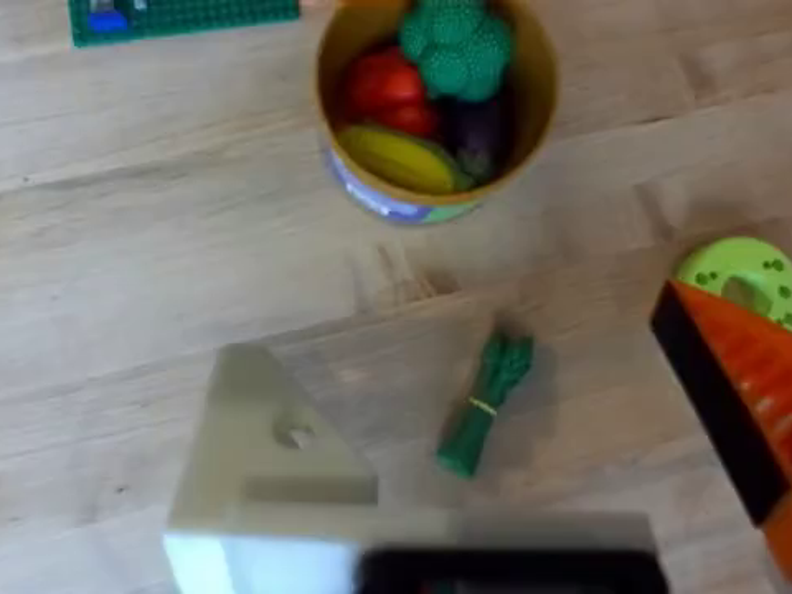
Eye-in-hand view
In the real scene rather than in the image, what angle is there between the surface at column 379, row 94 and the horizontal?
28°
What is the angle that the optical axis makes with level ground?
77°
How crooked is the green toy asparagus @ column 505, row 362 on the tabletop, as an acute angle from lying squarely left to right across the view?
61°
